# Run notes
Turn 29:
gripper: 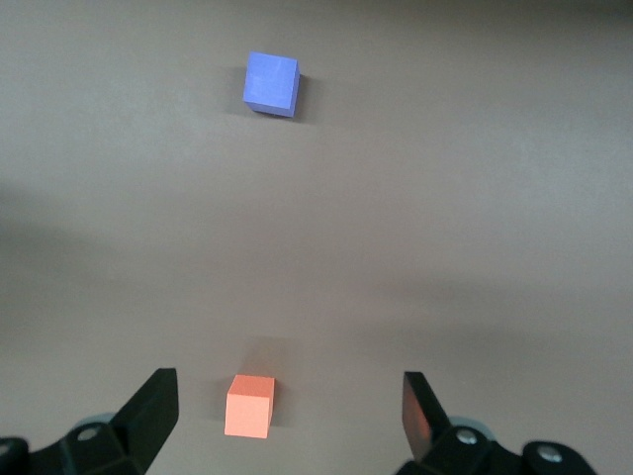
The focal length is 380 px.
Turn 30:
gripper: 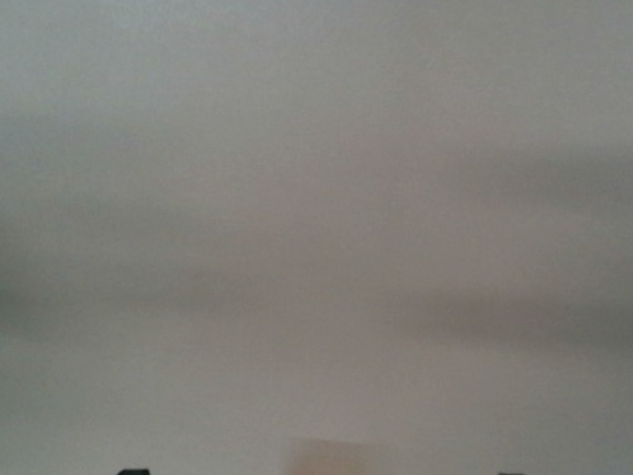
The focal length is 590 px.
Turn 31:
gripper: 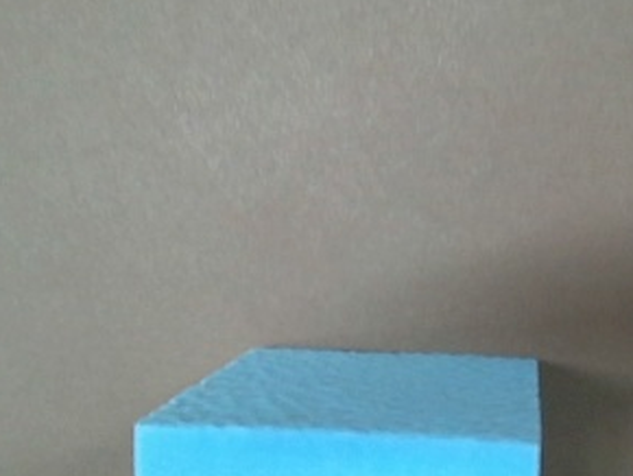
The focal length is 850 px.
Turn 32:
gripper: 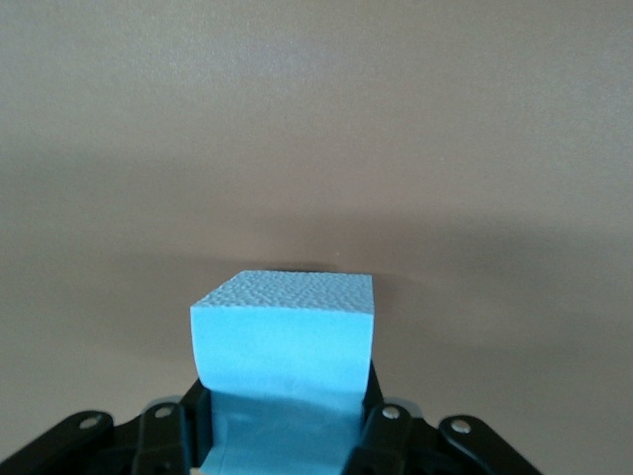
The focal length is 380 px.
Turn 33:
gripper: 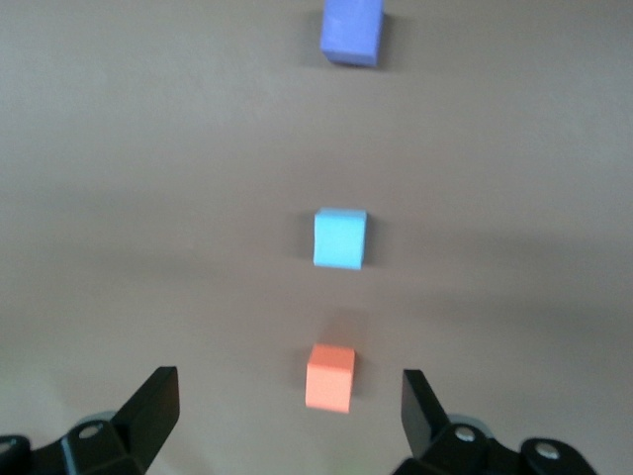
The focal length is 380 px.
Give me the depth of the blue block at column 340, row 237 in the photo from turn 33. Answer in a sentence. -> The camera is 466 mm from the blue block at column 340, row 237 in the photo from turn 33.
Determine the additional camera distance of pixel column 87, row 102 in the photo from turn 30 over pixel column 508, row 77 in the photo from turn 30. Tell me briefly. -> Something like 52 mm.
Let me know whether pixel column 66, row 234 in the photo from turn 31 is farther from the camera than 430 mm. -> nope
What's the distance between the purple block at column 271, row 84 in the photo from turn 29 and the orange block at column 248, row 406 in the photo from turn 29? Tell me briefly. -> 433 mm or so.
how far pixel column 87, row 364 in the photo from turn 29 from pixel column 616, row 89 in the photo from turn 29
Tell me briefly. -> Looks like 876 mm.
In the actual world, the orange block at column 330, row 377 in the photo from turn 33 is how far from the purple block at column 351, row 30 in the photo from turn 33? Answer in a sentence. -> They're about 427 mm apart.
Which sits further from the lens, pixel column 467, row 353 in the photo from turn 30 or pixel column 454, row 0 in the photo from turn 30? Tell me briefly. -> Farther: pixel column 467, row 353 in the photo from turn 30
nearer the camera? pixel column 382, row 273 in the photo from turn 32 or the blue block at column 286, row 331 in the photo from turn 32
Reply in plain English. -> The blue block at column 286, row 331 in the photo from turn 32, I think.
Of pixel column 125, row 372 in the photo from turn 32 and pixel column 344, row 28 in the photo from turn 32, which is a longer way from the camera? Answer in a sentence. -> Pixel column 125, row 372 in the photo from turn 32 is farther.
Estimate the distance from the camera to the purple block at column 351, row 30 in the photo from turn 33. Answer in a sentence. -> The purple block at column 351, row 30 in the photo from turn 33 sits about 404 mm away.
